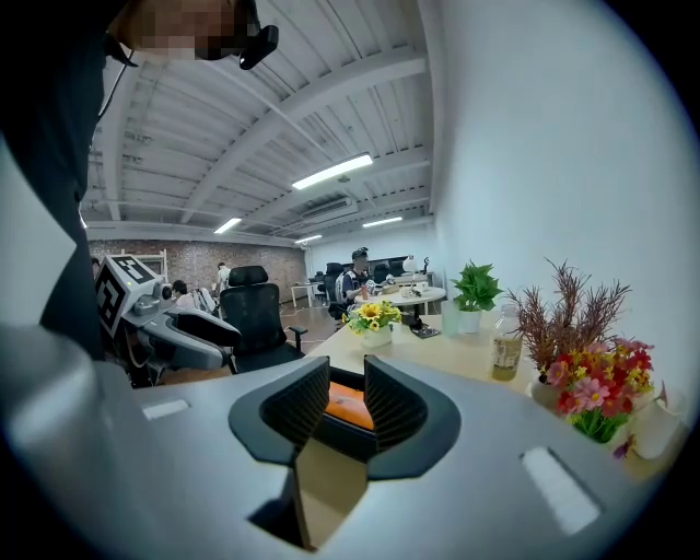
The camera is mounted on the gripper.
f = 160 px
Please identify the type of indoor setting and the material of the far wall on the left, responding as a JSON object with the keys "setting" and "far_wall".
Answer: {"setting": "office or workspace", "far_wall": "brick"}
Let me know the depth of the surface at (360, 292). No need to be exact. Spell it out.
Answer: Seven feet
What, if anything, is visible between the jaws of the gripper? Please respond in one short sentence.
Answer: An orange object with dark edging is visible between the jaws, although it is unclear whether they are holding it.
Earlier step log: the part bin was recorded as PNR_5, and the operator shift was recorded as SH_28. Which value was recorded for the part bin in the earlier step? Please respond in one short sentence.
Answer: The part bin was recorded as PNR_5.
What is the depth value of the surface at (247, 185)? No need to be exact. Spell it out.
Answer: Nine feet
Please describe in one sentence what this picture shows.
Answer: A wide-angle view over a gripper with black ridged jaws shows a pale table with potted plants, flowers and a bottle, with office chairs and several people in the room beyond.
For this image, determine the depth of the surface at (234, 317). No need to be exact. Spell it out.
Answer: Four feet
